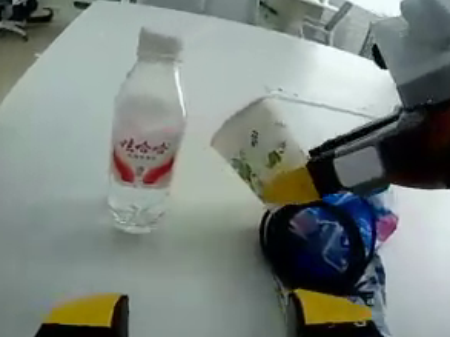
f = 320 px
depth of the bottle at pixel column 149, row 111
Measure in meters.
0.211 m

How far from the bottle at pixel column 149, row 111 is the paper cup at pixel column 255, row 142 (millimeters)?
87 mm

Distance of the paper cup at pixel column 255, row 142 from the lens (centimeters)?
25.1 cm

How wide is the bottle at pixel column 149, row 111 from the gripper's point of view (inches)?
2.0 in

